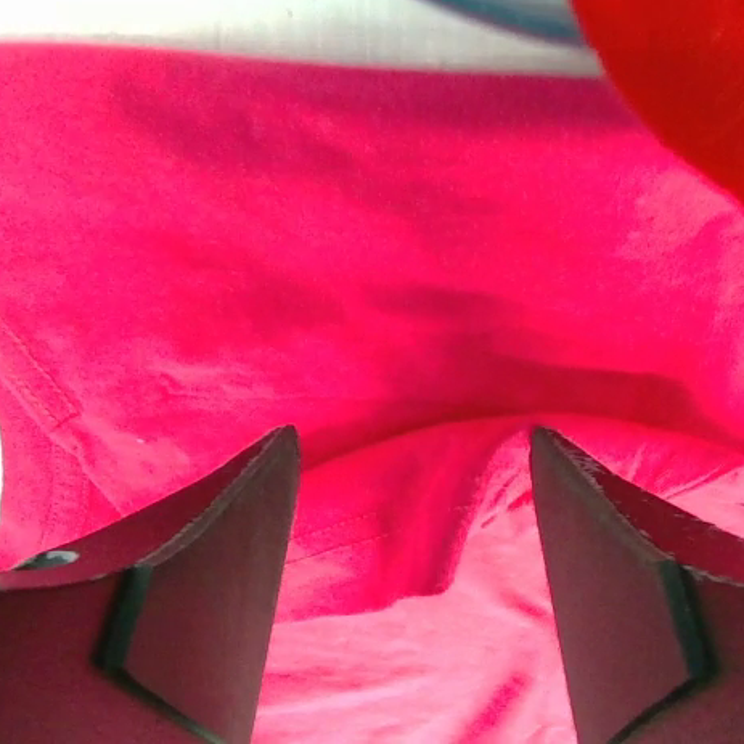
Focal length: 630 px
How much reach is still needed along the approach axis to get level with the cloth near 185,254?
1.7 inches.
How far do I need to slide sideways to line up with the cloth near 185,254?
Left: 2.3 inches.
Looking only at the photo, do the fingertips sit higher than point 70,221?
No.
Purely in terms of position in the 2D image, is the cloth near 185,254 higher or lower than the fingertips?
Higher.
